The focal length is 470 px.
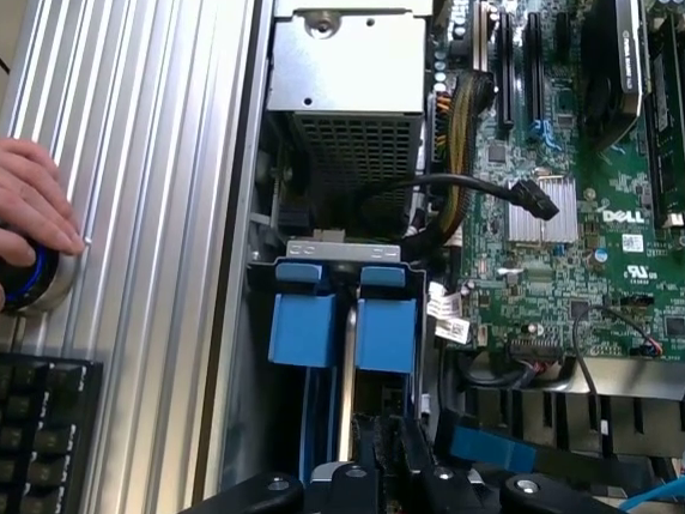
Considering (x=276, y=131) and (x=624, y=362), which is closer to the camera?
(x=276, y=131)

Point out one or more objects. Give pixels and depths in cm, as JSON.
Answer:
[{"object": "black keyboard", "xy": [28, 443], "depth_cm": 30.7}, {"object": "disk", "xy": [387, 336], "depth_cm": 17.5}, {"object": "blue-ringed button", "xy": [34, 284], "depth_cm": 33.7}]

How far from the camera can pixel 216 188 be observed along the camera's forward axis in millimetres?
372

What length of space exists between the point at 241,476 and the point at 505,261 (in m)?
0.210

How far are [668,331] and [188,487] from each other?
33.4 centimetres

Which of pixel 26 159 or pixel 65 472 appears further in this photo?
pixel 26 159

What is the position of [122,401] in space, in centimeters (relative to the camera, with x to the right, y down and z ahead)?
(-15.9, 10.5, 34.2)

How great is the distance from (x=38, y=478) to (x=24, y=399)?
0.051 m

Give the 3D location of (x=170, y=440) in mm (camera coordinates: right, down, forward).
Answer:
(-121, 129, 333)

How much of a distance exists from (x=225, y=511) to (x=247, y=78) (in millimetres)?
156

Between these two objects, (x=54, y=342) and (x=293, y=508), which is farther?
(x=54, y=342)

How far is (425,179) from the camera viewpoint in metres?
0.238

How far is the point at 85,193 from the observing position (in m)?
0.382

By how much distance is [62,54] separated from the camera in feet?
1.358

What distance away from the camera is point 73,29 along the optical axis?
41.8 centimetres

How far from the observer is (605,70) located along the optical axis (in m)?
0.280

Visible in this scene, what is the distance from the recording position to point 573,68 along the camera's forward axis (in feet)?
1.113

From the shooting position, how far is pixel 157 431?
33.5 centimetres
